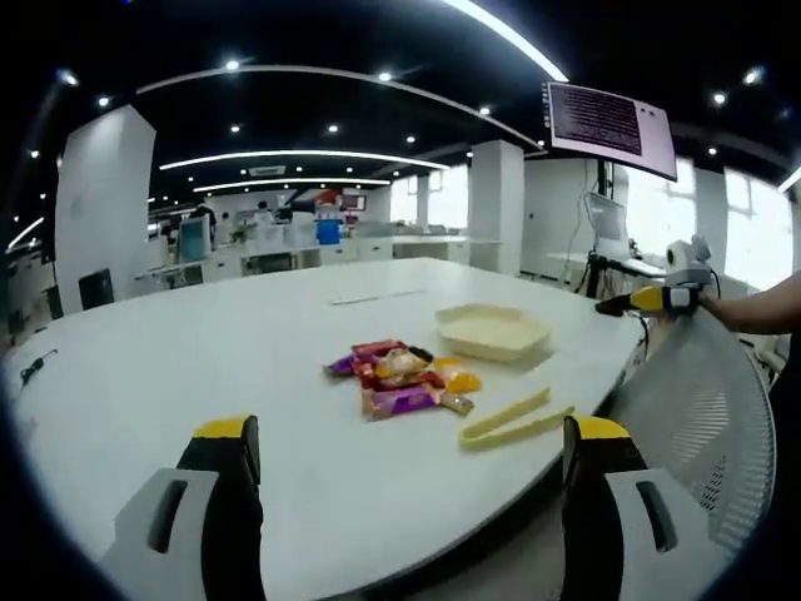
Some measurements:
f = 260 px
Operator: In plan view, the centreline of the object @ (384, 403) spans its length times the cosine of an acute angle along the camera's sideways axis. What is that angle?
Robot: roughly 13 deg
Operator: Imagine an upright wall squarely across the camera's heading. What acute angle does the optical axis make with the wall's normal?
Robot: roughly 17 deg
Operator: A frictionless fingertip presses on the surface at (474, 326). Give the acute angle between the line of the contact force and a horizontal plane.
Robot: roughly 86 deg
